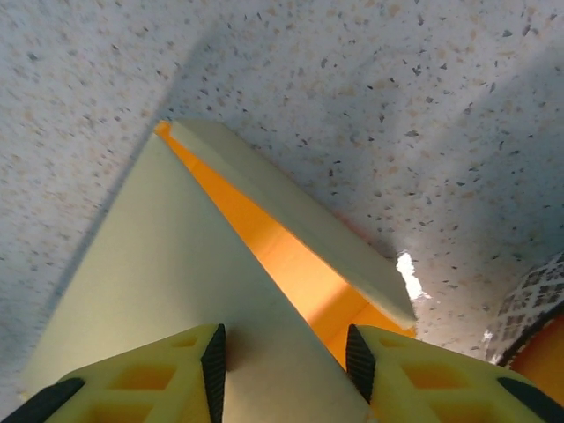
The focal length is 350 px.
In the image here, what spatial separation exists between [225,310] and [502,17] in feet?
0.43

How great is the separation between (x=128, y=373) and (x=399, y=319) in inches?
3.19

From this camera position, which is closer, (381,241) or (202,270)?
(202,270)

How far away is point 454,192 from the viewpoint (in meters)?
0.14

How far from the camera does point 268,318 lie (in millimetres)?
88

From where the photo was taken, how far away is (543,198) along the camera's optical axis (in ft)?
0.43

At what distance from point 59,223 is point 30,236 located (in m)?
0.02

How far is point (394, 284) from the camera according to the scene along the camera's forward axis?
130 mm

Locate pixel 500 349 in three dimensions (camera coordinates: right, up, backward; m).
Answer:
(0.059, -0.036, -0.092)

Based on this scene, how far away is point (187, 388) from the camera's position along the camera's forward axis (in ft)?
0.20

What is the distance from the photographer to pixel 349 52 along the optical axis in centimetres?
12.9

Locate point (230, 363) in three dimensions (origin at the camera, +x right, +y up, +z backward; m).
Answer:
(-0.014, -0.041, -0.094)

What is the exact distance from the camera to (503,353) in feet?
0.29

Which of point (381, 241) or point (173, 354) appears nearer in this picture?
point (173, 354)

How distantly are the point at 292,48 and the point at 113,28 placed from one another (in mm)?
78

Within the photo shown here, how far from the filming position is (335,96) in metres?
0.14

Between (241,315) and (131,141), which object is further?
(131,141)
